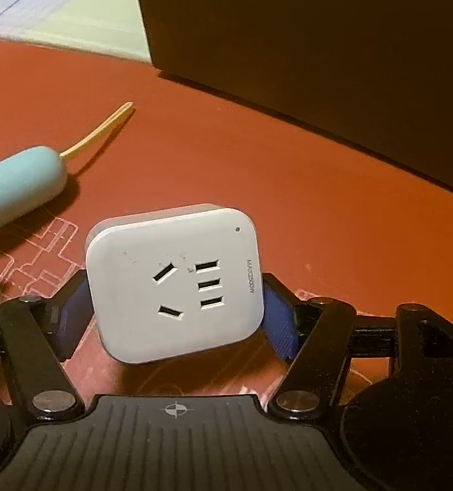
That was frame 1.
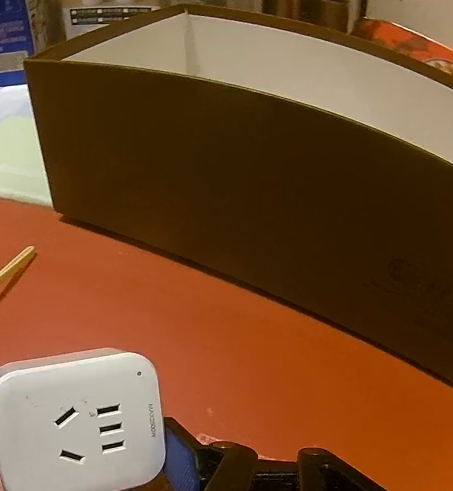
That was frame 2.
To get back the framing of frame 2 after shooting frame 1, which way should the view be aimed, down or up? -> Up
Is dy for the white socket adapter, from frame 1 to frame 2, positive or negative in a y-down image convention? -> Positive
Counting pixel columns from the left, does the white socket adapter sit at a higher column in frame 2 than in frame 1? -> No
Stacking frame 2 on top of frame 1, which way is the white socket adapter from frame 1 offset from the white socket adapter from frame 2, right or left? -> Right
